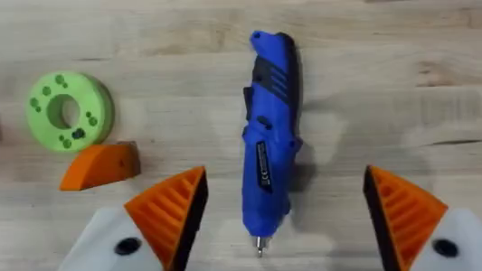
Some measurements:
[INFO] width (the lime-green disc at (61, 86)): 91 mm
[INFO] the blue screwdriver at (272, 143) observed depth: 318 mm
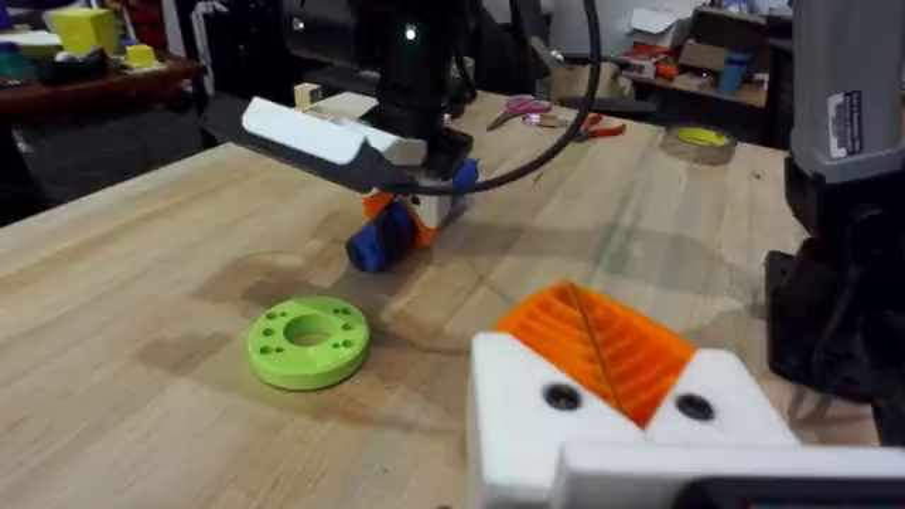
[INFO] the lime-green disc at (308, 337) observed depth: 403 mm
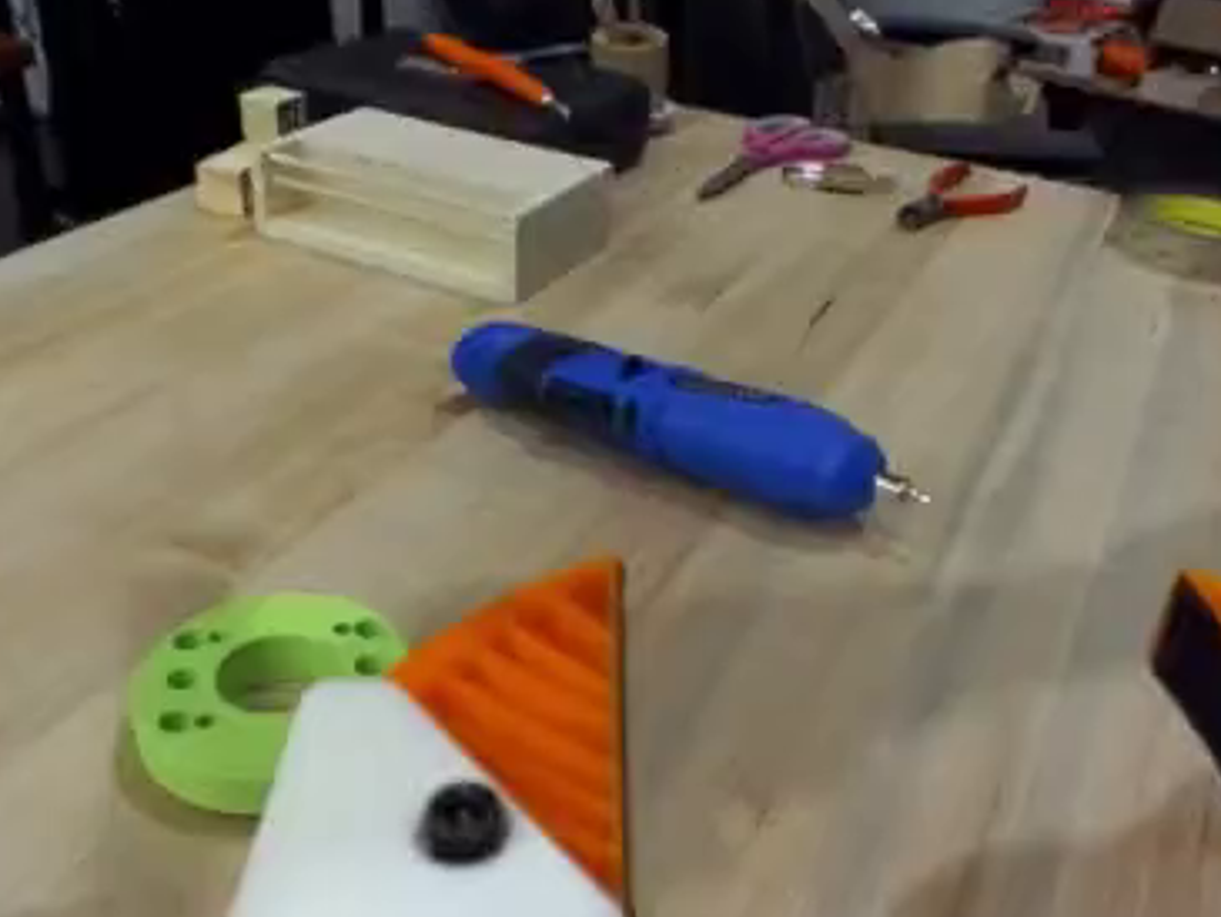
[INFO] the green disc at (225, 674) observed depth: 391 mm
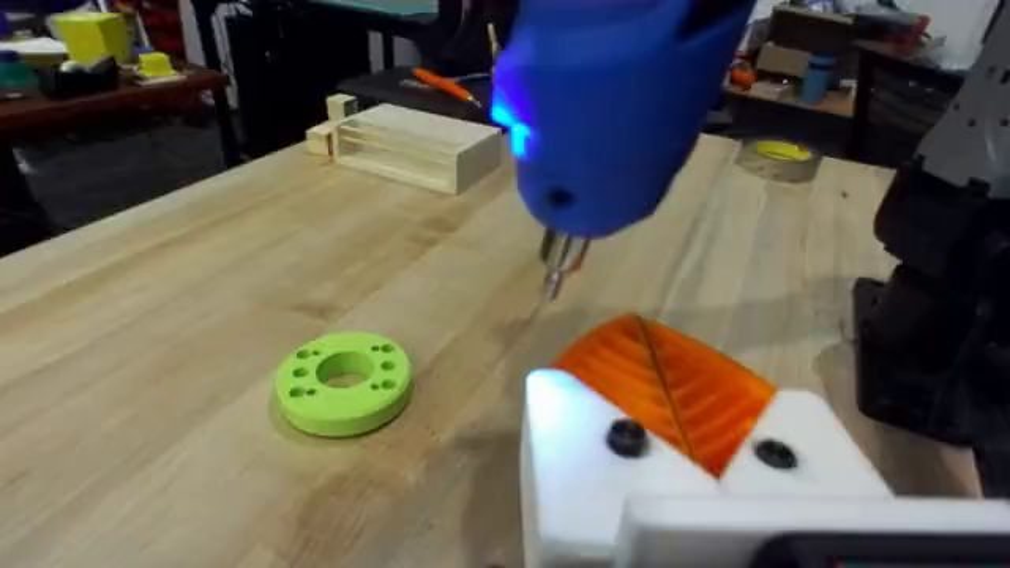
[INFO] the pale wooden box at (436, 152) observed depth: 683 mm
